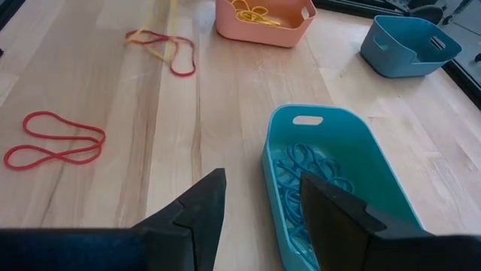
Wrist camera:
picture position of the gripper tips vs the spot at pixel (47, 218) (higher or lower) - Higher
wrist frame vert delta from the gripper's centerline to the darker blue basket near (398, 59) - Up 38mm
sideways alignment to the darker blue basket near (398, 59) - Right 240mm
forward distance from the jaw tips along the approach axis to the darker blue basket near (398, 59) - 307mm
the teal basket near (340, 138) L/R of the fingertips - Right
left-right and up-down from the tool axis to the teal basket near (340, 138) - Right 95mm, down 36mm
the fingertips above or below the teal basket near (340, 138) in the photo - Below
